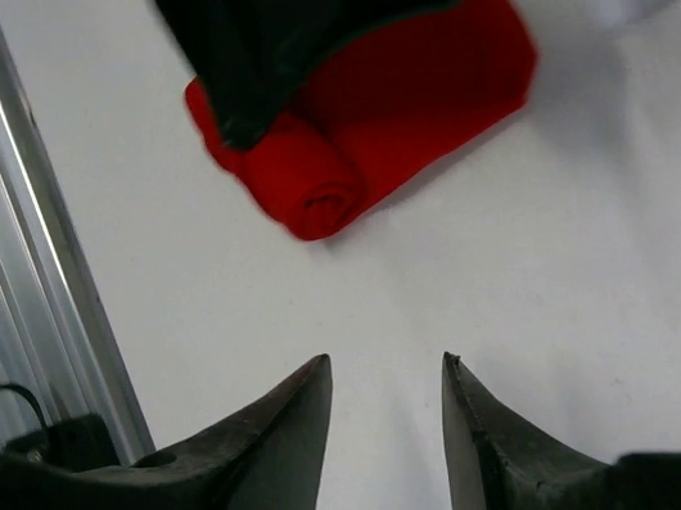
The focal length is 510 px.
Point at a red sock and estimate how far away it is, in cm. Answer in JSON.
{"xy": [422, 84], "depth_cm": 21.7}
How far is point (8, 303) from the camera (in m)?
0.30
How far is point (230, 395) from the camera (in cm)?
27.3
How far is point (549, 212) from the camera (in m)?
0.22
